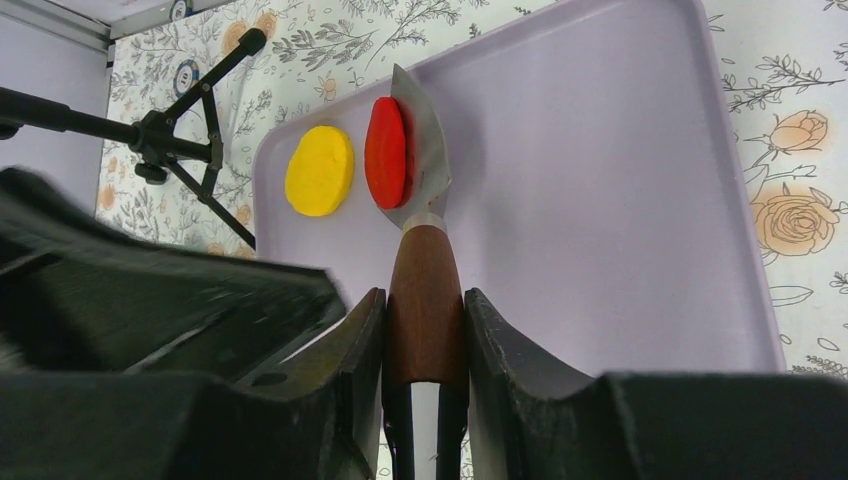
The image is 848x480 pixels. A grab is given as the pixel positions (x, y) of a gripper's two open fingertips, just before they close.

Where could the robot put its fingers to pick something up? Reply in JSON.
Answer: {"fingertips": [[283, 174], [368, 170]]}

